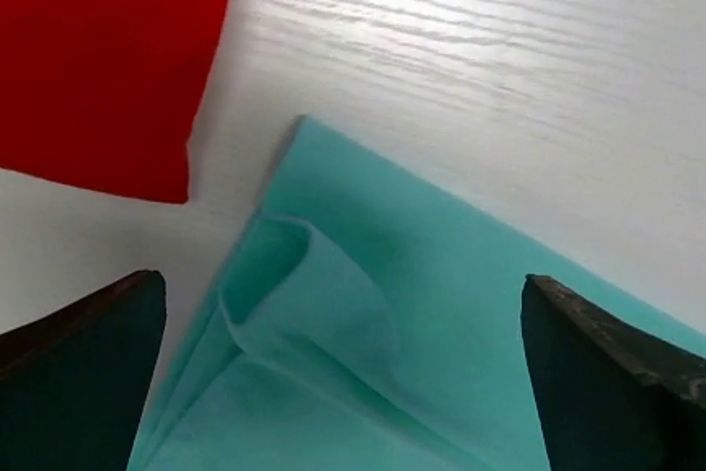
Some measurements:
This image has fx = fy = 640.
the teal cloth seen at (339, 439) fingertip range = 11 cm
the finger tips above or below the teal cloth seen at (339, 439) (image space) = above
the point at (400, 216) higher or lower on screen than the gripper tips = higher
